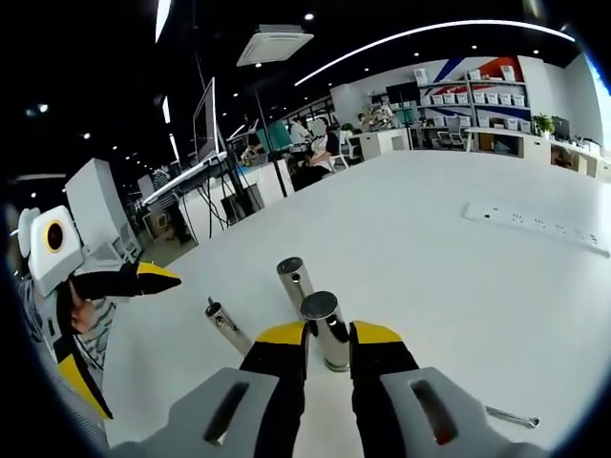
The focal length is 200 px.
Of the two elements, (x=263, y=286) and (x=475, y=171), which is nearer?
(x=263, y=286)

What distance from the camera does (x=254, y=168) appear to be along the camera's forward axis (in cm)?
194.3

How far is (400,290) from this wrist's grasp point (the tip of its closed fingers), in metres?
0.083

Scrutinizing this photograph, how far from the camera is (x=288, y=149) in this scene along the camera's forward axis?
161.5 centimetres

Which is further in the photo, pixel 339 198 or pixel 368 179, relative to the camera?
pixel 368 179

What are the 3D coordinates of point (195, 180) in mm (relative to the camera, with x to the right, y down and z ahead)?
(-360, -155, 501)

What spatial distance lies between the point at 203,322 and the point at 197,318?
18 mm

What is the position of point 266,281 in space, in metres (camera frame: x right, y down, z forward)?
(-0.062, 0.057, 0.235)

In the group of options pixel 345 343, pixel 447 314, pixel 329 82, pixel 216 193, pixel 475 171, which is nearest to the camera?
pixel 345 343

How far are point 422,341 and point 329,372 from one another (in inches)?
2.76

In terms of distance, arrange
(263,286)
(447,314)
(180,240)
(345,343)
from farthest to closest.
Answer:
1. (180,240)
2. (263,286)
3. (447,314)
4. (345,343)

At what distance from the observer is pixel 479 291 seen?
5.15 inches

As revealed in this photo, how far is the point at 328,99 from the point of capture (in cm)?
496.6

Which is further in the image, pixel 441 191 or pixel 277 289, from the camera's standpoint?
pixel 441 191

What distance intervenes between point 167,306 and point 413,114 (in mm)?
4570

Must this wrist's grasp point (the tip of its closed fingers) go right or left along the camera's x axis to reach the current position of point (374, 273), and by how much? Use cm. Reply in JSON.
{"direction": "right", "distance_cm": 5.4}

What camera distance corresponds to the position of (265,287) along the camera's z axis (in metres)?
0.225

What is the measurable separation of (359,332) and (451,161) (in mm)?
643

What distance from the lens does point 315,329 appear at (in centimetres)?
9.8

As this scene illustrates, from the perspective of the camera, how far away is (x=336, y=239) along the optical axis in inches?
11.09

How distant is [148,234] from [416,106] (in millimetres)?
7156

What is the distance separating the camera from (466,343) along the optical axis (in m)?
0.099

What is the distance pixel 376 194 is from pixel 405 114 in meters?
3.844

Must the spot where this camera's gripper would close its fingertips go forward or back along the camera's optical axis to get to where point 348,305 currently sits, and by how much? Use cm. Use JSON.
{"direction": "forward", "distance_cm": 4.6}

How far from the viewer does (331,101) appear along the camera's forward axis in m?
5.007

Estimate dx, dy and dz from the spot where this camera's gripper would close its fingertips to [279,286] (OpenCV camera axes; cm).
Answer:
(-4.8, -0.2, 9.5)

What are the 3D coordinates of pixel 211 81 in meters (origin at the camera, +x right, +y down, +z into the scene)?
(-0.308, -0.440, 0.399)
